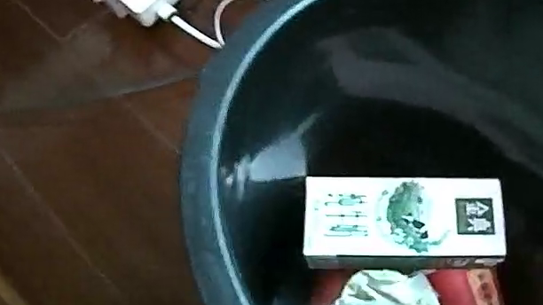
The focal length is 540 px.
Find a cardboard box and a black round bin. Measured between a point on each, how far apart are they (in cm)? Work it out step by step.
Cardboard box: pixel (359, 223), depth ≈ 34.1 cm
Black round bin: pixel (389, 64), depth ≈ 29.4 cm
Difference in the image plane ≈ 9.2 cm
Depth difference = 34.1 - 29.4 = 4.7 cm
Distance = sqrt(difference in the image plane^2 + depth difference^2) = sqrt(9.2^2 + 4.7^2) = 10.3 cm
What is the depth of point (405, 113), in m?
0.332
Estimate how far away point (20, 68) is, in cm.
50.5
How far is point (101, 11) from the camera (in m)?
0.538
